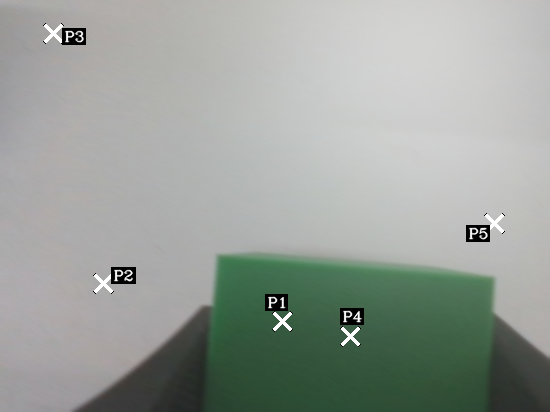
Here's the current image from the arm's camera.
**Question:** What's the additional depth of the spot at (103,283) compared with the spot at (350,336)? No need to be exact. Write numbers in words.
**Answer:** One hundred eighty-three millimetres.

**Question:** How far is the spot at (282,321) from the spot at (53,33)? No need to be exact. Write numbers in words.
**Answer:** Two hundred fifty-nine millimetres.

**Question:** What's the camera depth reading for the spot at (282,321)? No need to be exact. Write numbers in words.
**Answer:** Ninety-eight millimetres.

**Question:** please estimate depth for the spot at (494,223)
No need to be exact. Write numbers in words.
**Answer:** Two hundred eighty-one millimetres.

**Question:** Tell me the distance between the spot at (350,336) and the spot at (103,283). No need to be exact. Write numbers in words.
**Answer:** Two hundred eleven millimetres.

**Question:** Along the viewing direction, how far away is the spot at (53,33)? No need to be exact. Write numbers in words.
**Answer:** Two hundred ninety-four millimetres.

